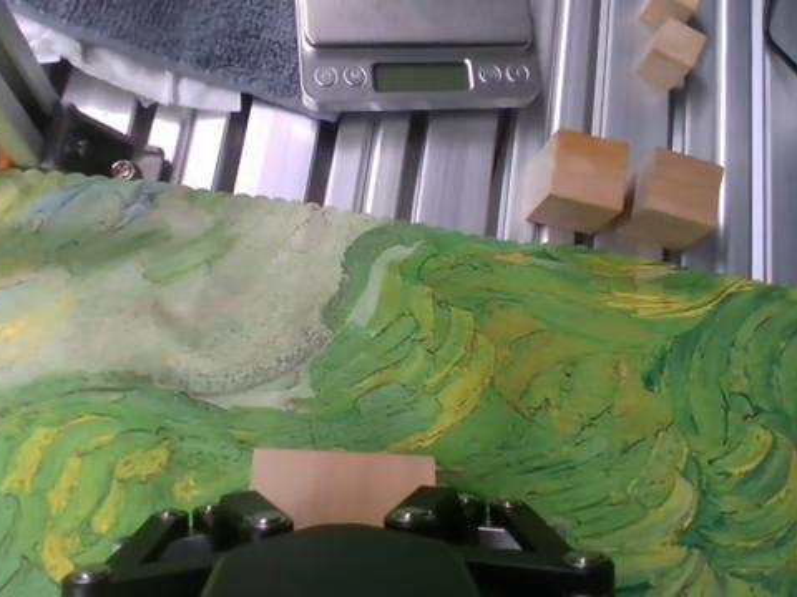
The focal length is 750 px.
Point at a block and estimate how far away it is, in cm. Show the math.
Location: (576, 171)
Edges: (527, 170), (623, 192)
Apparent size = √((623 - 527)² + (192 - 170)²) = 98 px
Real size ≈ 4.2 cm
Depth = focal length × real size / apparent size = 750 × 4.2 / 98 = 32.1 cm
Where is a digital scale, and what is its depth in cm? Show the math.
Location: (397, 55)
Edges: (301, 55), (535, 55)
Apparent size = 535 - 301 = 234 px
Real size ≈ 10.5 cm
Depth = focal length × real size / apparent size = 750 × 10.5 / 234 = 33.7 cm
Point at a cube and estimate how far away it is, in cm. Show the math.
Location: (676, 47)
Edges: (651, 45), (692, 65)
Apparent size = √((692 - 651)² + (65 - 45)²) = 46 px
Real size ≈ 2.1 cm
Depth = focal length × real size / apparent size = 750 × 2.1 / 46 = 34.2 cm
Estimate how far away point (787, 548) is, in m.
0.302
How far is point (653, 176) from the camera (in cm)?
31.3
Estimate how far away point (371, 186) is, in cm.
33.1
